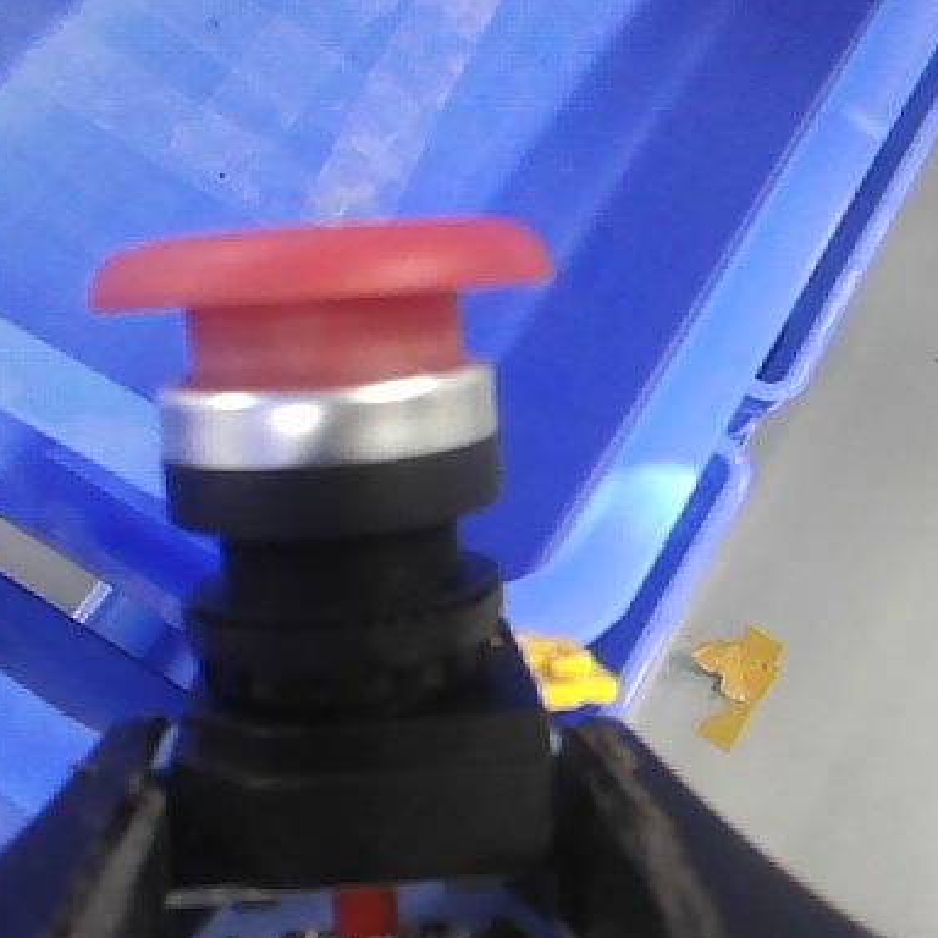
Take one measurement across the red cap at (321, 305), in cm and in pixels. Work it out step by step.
True size ~ 1.2 cm
Edge pixels: (317, 228), (327, 384)
Apparent size = sqrt((327 - 317)**2 + (384 - 228)**2) = 156 px
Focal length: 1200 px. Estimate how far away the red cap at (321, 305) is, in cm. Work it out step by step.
Depth = focal length * true size / apparent size = 1200 * 1.2 / 156 = 9.2 cm
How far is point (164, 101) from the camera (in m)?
0.438
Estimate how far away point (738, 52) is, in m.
0.451
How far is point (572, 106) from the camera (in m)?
0.455
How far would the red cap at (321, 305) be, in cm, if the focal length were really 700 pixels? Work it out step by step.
Depth = focal length * true size / apparent size = 700 * 1.2 / 156 = 5.4 cm
